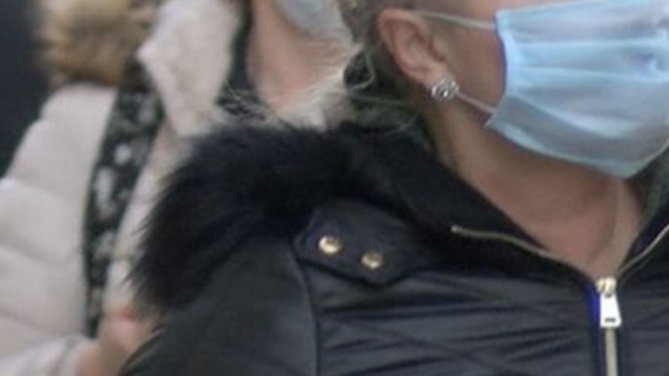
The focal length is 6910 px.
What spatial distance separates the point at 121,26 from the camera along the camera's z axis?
27.5 ft

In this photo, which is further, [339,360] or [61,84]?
[61,84]

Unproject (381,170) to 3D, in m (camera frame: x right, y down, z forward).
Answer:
(0.04, -0.01, 6.01)

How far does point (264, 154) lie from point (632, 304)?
1.23ft

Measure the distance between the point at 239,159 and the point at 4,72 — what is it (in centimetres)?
748

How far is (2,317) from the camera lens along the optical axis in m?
8.22

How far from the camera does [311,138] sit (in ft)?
20.0

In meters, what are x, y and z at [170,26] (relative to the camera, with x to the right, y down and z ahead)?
(-0.20, -0.19, 8.29)

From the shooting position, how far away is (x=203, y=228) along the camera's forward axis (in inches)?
237

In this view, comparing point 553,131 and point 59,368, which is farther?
point 59,368

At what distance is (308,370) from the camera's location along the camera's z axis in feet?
19.1

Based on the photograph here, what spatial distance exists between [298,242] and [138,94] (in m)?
2.32

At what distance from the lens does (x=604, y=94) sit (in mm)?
5966

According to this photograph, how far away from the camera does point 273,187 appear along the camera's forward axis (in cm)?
599

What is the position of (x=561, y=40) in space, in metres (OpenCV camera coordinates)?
(0.20, -0.13, 5.94)

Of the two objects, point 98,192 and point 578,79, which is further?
point 98,192

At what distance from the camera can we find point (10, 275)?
819 cm

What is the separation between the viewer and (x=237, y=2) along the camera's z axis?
27.9 feet

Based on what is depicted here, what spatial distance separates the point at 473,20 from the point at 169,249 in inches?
13.2

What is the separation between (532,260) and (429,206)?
11 centimetres

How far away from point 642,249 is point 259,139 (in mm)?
377
